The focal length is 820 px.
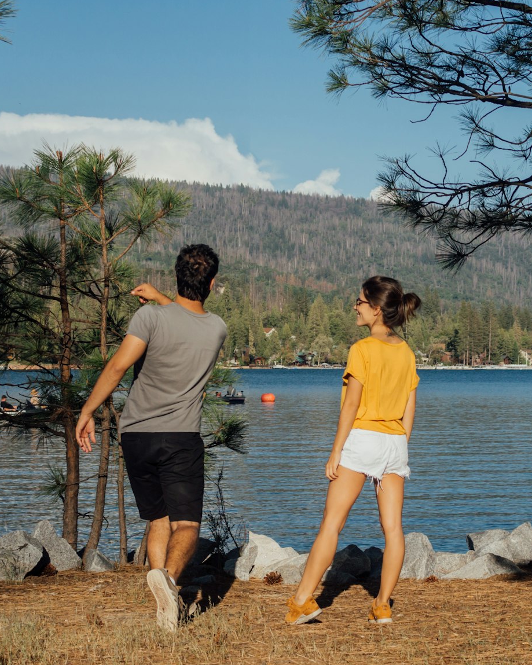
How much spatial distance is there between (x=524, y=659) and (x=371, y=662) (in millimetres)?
686

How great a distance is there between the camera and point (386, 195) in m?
6.95

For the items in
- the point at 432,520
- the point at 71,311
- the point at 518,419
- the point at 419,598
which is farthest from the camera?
the point at 518,419

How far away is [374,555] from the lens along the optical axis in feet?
24.0

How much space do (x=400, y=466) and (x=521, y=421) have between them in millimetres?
40763

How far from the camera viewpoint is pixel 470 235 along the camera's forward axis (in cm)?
680

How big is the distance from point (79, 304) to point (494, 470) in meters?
17.1

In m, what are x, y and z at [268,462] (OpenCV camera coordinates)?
(0.07, 3.92, 24.57)

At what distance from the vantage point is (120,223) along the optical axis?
8.00 m

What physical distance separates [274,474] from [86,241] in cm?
1418

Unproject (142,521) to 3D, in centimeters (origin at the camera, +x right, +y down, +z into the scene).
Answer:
(-202, 308, 1336)

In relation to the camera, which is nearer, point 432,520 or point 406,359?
point 406,359

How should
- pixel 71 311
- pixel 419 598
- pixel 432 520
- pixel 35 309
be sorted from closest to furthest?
pixel 419 598, pixel 35 309, pixel 71 311, pixel 432 520

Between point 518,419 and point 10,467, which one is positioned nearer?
point 10,467

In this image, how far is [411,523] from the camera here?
1461cm

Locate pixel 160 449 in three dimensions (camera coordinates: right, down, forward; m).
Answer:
(-0.56, 0.62, 4.31)

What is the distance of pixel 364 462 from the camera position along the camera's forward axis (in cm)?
436

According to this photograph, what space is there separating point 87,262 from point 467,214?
12.7 feet

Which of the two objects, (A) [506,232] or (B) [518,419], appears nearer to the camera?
(A) [506,232]

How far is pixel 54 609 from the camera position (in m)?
5.00

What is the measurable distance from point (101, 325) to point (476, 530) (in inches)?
344

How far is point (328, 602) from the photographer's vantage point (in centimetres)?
519

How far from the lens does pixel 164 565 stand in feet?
14.4
